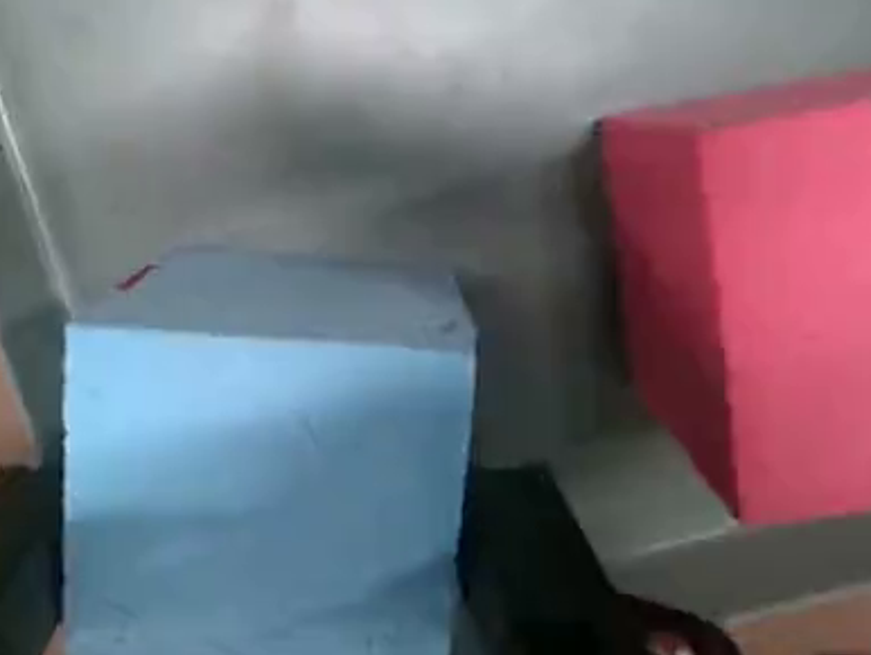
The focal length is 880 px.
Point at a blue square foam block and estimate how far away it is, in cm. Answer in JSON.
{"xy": [269, 407], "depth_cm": 11.9}
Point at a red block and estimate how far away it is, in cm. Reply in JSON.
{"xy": [836, 238], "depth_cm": 12.0}
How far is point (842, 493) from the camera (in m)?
0.12
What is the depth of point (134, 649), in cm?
12.4
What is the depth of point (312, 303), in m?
0.14
